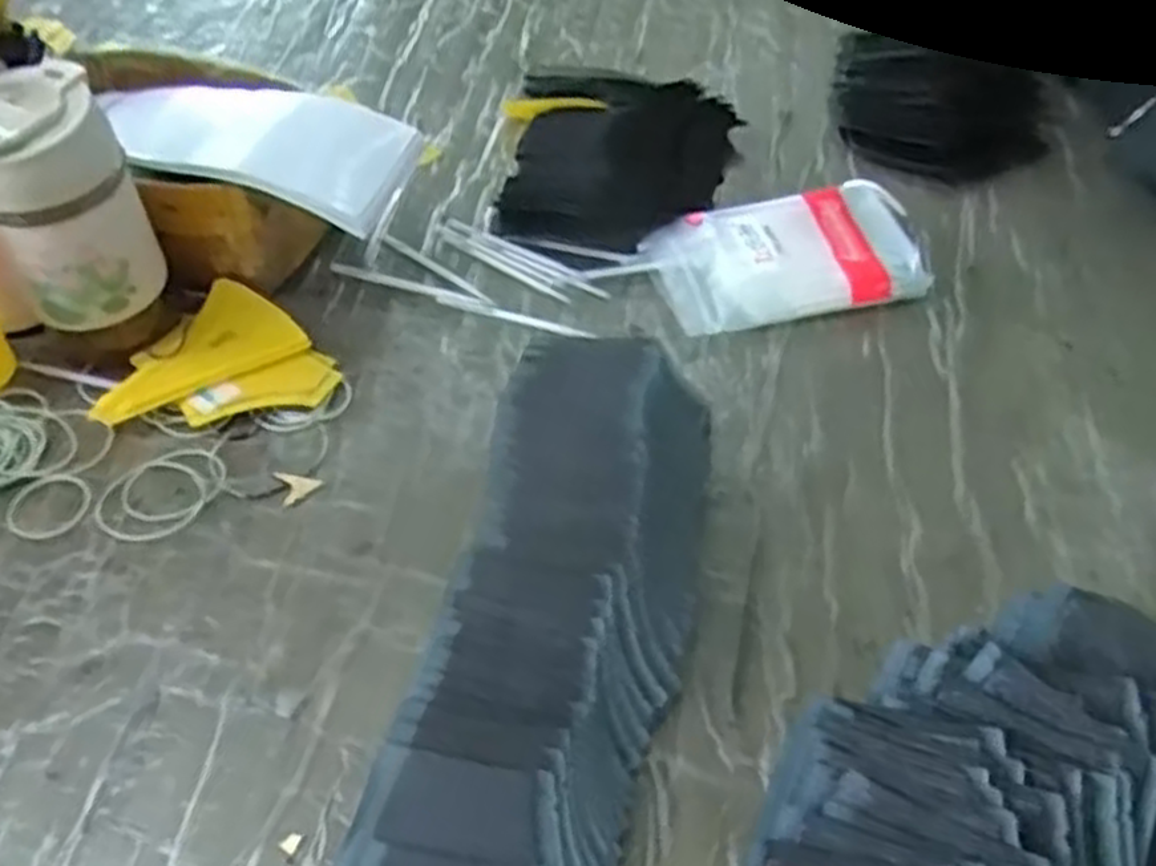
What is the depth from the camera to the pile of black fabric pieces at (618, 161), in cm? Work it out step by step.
Edge pixels: (515, 157), (736, 157)
True span parallel to the image plane ≈ 16.0 cm
Span in pixels = 736 − 515 = 221 px
Focal length ≈ 980 px
Distance = focal length × true span ÷ span in pixels = 980 × 16.0 ÷ 221 = 71.0 cm
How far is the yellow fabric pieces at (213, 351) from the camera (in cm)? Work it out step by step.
Edge pixels: (88, 415), (304, 330)
True span parallel to the image plane ≈ 13.8 cm
Span in pixels = √((304 − 88)² + (415 − 330)²) = 232 px
Distance = focal length × true span ÷ span in pixels = 980 × 13.8 ÷ 232 = 58.3 cm
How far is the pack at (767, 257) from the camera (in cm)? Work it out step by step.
Edge pixels: (657, 279), (909, 235)
True span parallel to the image plane ≈ 16.8 cm
Span in pixels = √((909 − 657)² + (279 − 235)²) = 256 px
Distance = focal length × true span ÷ span in pixels = 980 × 16.8 ÷ 256 = 64.3 cm
